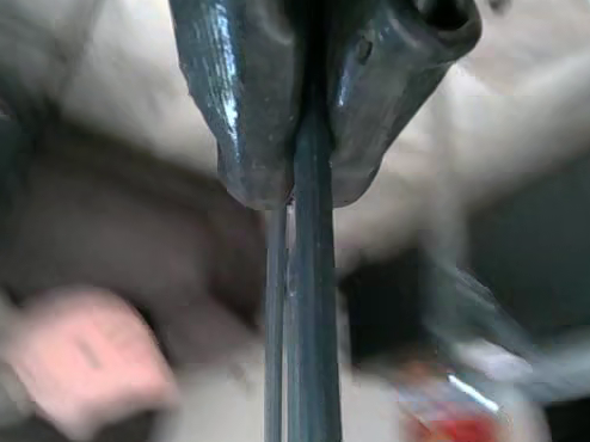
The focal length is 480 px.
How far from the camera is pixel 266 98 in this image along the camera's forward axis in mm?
64

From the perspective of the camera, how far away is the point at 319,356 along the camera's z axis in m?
0.06

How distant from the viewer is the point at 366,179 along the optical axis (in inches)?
3.33

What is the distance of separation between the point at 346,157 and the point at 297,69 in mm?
18

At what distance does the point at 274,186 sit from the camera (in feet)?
0.27

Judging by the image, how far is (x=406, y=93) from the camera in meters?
0.07

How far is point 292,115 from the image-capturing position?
6.7 cm

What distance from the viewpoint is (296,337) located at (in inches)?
2.43

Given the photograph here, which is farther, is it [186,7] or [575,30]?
[575,30]

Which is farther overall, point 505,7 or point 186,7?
point 505,7

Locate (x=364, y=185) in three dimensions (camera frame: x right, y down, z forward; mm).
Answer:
(13, -6, 87)

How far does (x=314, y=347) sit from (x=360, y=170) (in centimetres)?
3.2

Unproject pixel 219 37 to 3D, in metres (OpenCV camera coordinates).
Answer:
(-0.009, -0.022, 0.058)

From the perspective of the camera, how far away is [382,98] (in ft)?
0.21

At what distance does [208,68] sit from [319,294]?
33mm

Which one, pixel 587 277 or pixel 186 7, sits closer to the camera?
pixel 186 7
